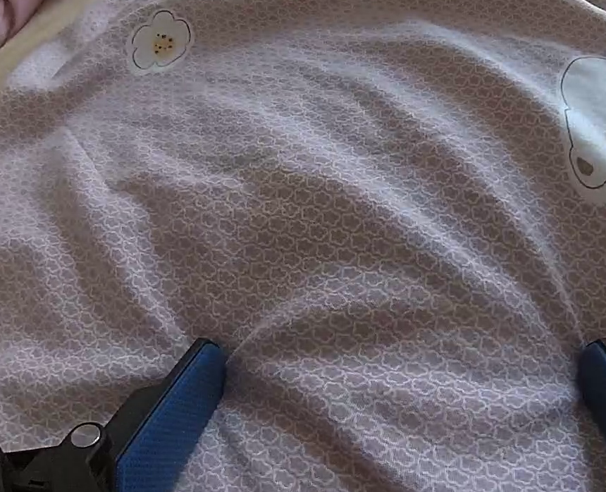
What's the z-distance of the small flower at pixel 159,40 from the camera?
18 centimetres
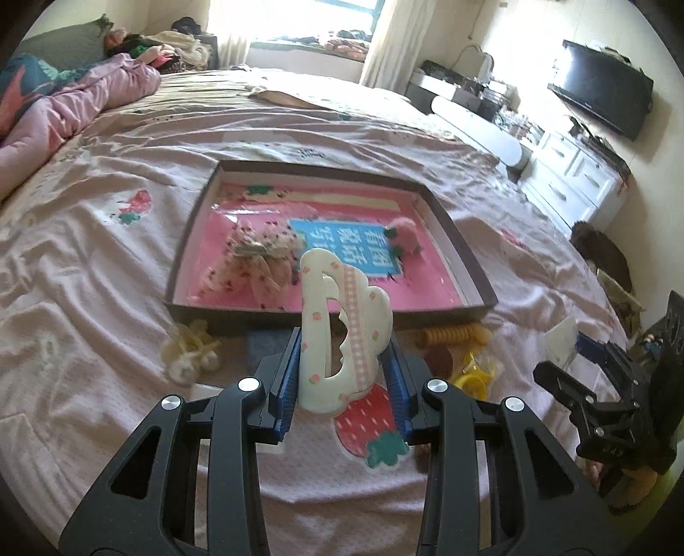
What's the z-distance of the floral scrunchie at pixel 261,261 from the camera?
21 centimetres
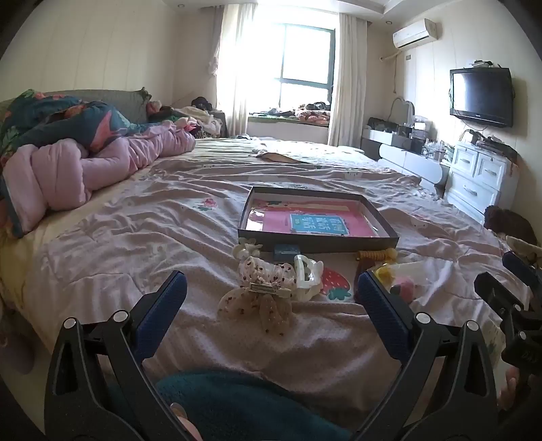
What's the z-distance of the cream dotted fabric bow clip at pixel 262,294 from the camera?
22 centimetres
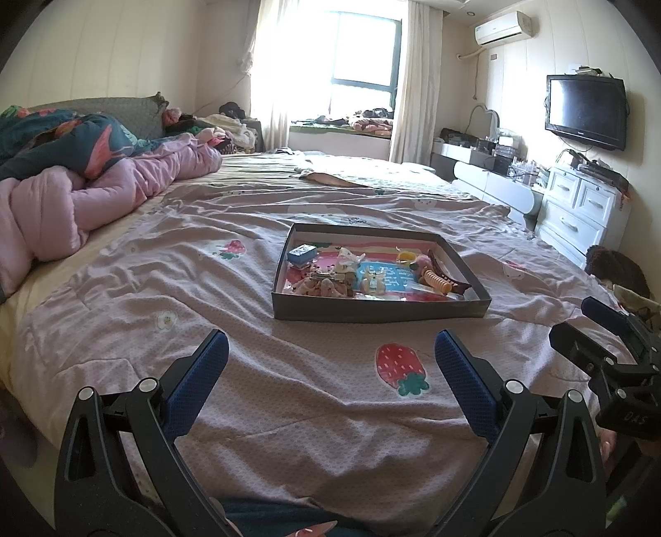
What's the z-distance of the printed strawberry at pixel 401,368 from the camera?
24 centimetres
